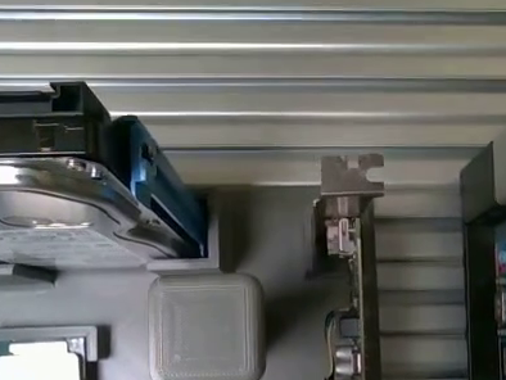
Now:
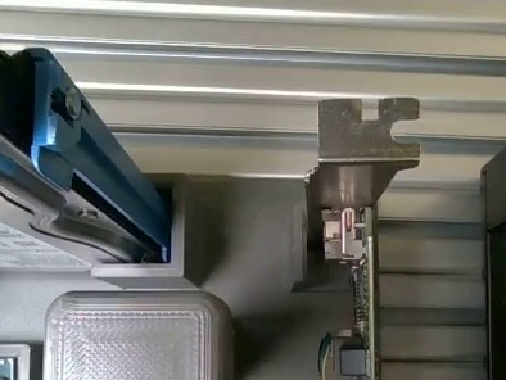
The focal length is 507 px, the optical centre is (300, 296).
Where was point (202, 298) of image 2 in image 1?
[244, 277]
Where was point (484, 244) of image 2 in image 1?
[463, 235]
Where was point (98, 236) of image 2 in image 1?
[155, 238]
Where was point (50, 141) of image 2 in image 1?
[143, 178]
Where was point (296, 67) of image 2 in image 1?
[303, 91]
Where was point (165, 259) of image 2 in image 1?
[203, 255]
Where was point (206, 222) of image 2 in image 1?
[232, 224]
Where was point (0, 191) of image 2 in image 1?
[105, 211]
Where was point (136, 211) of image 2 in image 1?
[185, 218]
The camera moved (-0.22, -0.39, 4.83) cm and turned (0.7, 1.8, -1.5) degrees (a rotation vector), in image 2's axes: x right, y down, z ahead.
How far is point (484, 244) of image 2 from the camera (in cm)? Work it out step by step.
Match in image 1: (463, 235)
Lens distortion: small
With the camera's turn undone = (463, 235) rotated by (-0.7, -1.8, 1.5) degrees = (447, 246)
Shift in x = 447 - 484 = -37 px
Pixels from centre = 447 - 300 = 147 px
Depth = (focal length · move right - pixels from centre · move ahead) / shift = (507 · (-0.22) - 147 · 4.83) / (-37) = (-111.54 - 710.01) / (-37) = -821.55 / (-37) = 22.2 cm
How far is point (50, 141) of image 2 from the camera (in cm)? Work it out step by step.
Match in image 1: (143, 178)
Lens distortion: small
With the camera's turn undone = (143, 178) rotated by (-0.7, -1.8, 1.5) degrees = (129, 179)
Shift in x = 129 - 50 = 79 px
Pixels from centre = 129 - 300 = -171 px
Depth = (focal length · move right - pixels from centre · move ahead) / shift = (507 · (-0.22) - (-171) · 4.83) / 79 = (-111.54 - (-825.93)) / 79 = 714.39 / 79 = 9.0 cm
